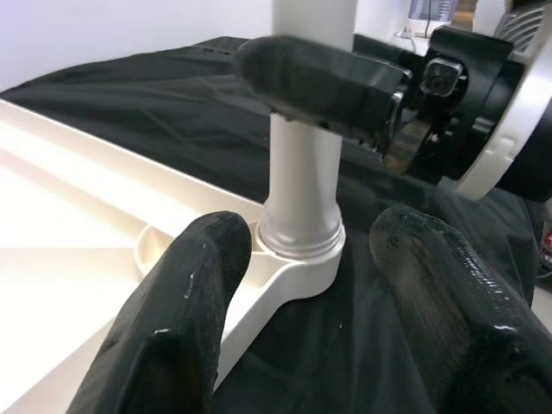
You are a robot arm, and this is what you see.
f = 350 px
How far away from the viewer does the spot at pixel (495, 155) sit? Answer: 4.4 inches.
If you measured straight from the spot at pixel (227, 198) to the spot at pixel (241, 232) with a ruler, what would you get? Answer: 5.3 inches.
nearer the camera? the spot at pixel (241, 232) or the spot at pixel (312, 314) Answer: The spot at pixel (241, 232).
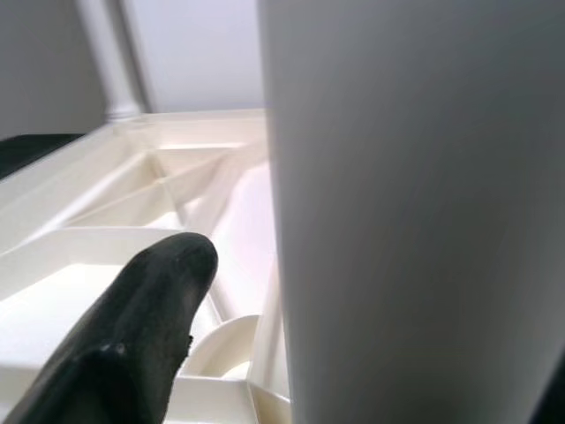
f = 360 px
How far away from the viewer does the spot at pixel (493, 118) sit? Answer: 2.5 inches.
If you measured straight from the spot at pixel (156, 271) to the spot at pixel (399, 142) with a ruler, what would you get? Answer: 2.2 inches.
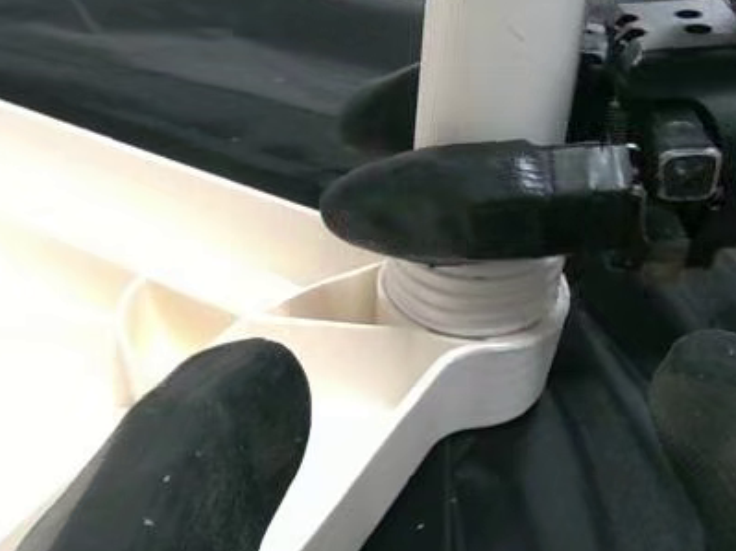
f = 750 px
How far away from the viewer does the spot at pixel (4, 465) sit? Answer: 7.8 inches.
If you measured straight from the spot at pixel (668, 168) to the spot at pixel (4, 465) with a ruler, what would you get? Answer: 7.1 inches.
